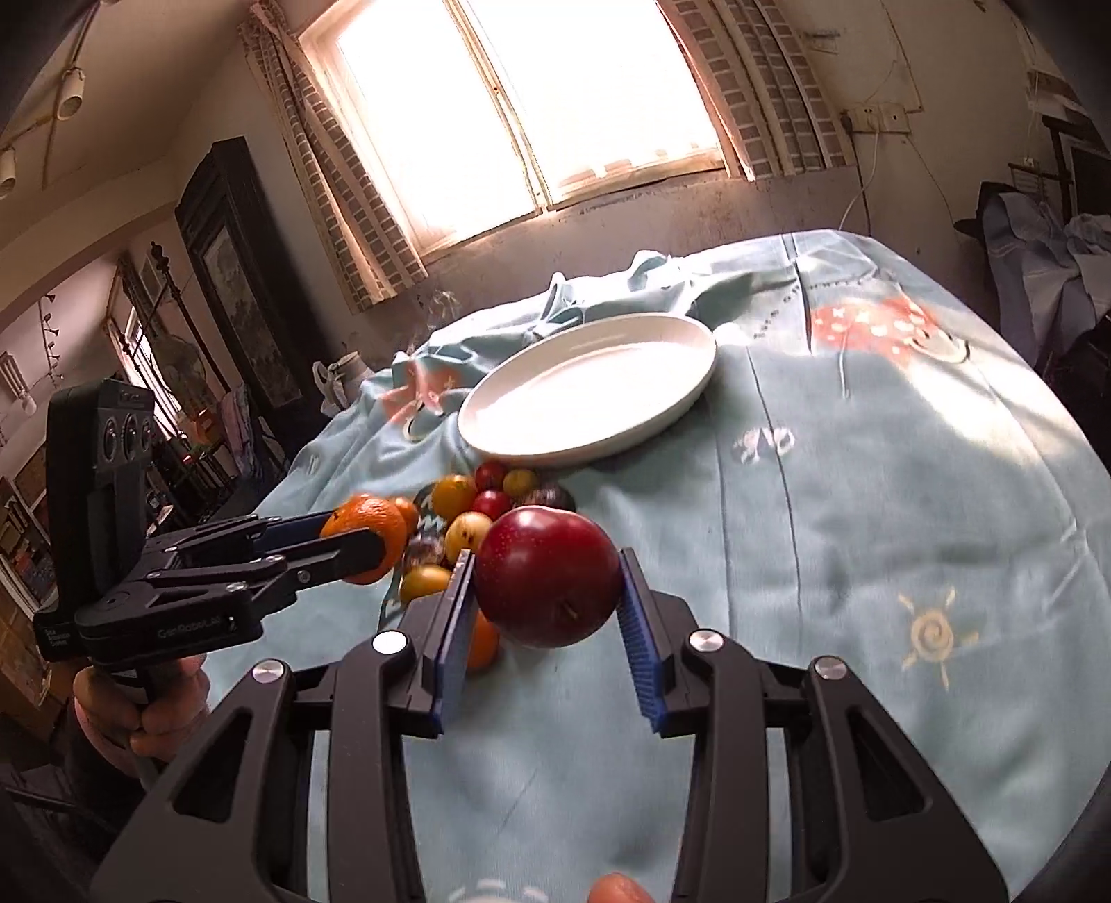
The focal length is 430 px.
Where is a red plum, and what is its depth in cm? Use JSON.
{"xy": [549, 585], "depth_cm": 10.0}
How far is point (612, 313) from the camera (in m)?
0.52
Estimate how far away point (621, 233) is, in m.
1.09
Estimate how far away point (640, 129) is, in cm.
88.8
